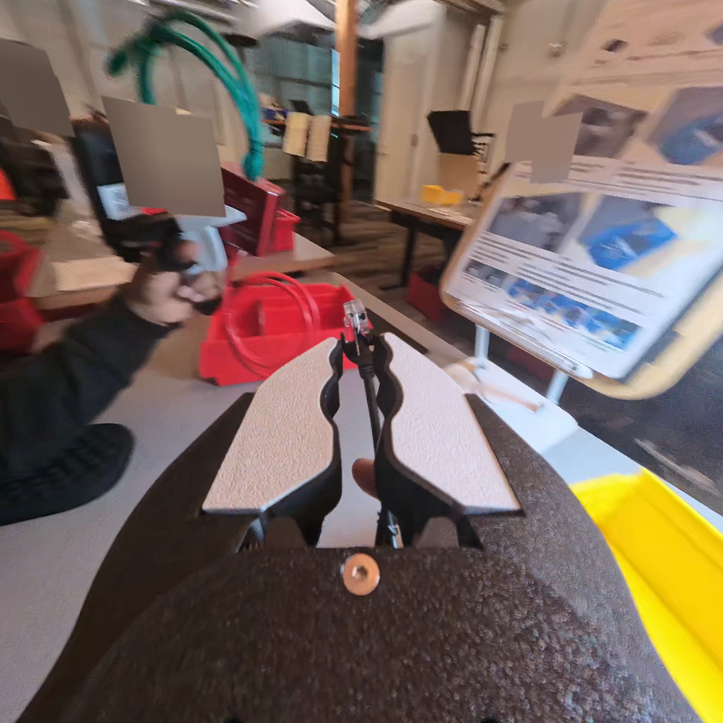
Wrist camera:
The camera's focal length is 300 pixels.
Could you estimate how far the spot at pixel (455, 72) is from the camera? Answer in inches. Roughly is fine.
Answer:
170 in
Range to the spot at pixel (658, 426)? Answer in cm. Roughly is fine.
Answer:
148 cm
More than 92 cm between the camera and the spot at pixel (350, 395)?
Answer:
No
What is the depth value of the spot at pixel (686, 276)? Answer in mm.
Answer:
322 mm
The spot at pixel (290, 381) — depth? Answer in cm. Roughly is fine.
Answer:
10 cm
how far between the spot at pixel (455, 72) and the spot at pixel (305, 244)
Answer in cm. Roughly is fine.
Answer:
515 cm
